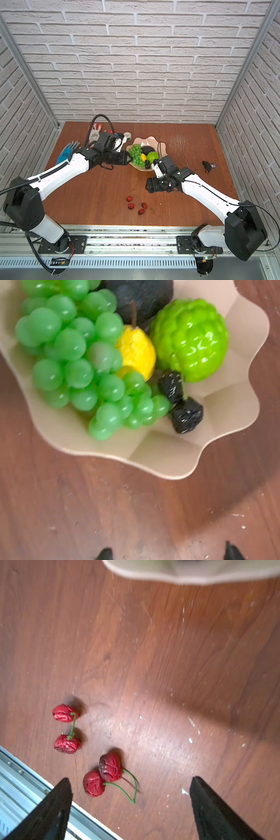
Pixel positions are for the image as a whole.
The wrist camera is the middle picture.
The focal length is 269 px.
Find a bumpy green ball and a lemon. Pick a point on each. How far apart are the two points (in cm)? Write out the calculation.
Bumpy green ball: at (190, 339), depth ≈ 23.0 cm
Lemon: at (138, 355), depth ≈ 22.5 cm
Gap in the image plane ≈ 4.6 cm
Depth gap = 23.0 - 22.5 = 0.5 cm
Distance = √(gap in the image plane² + depth gap²) = √(4.6² + 0.5²) = 4.6 cm
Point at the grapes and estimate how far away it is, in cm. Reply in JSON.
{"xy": [68, 339], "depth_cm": 16.7}
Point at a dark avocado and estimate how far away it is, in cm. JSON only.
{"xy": [138, 285], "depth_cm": 23.1}
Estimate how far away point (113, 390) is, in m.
0.19
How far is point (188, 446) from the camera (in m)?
0.24
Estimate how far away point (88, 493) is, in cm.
24.6
